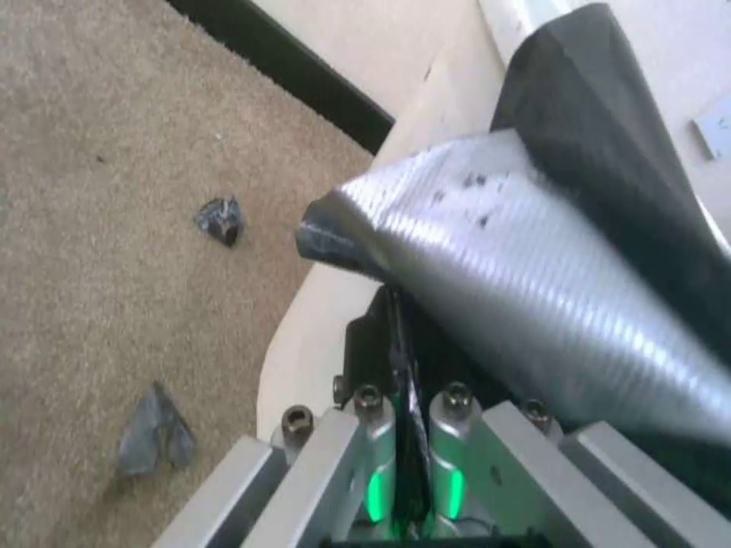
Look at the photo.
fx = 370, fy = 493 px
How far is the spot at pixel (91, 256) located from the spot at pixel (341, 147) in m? around 0.309 m
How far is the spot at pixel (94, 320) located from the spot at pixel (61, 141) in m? around 0.117 m
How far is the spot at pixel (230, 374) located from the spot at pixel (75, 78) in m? around 0.231 m
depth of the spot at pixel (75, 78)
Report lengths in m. around 0.312 m
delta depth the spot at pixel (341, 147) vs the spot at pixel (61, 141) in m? around 0.212 m
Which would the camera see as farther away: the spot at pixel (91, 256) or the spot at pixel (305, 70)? the spot at pixel (305, 70)
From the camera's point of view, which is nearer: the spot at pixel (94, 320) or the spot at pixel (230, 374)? the spot at pixel (94, 320)
